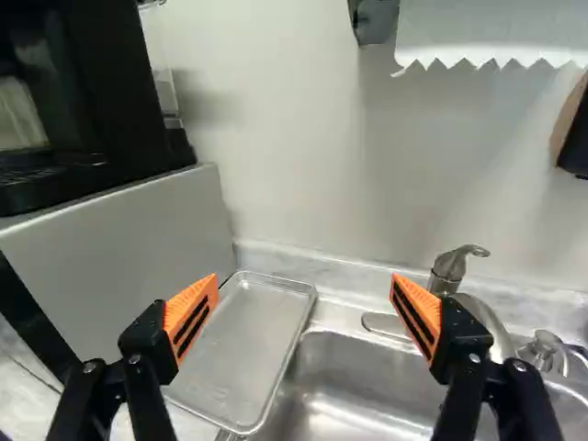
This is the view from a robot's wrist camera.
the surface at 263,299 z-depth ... 51.1cm
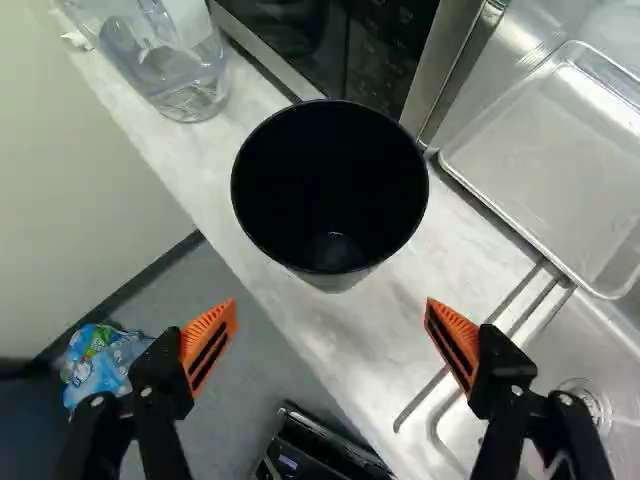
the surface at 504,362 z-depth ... 10.4cm
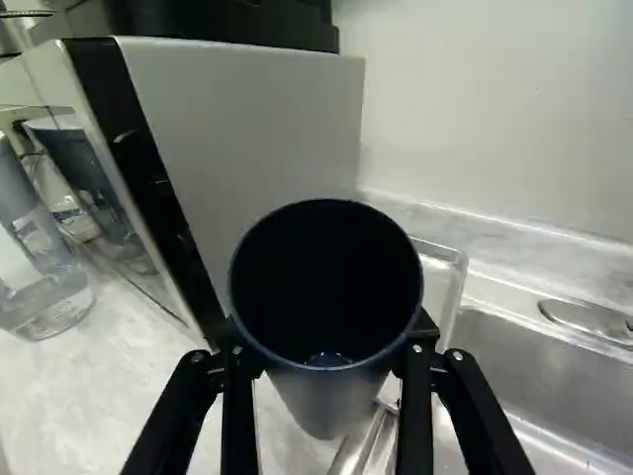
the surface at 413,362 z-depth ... 11.4cm
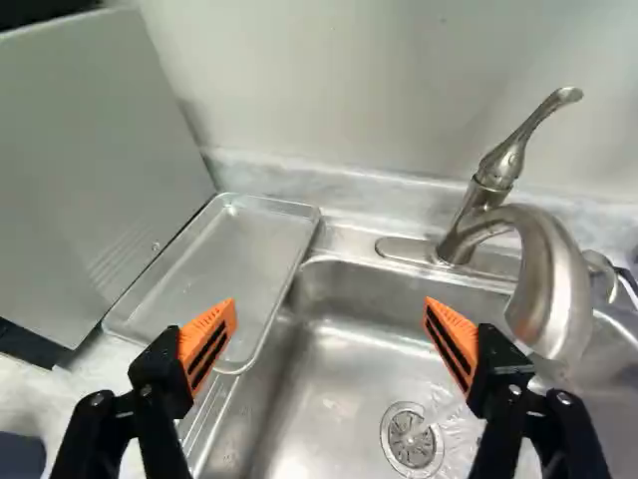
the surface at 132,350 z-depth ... 30.6cm
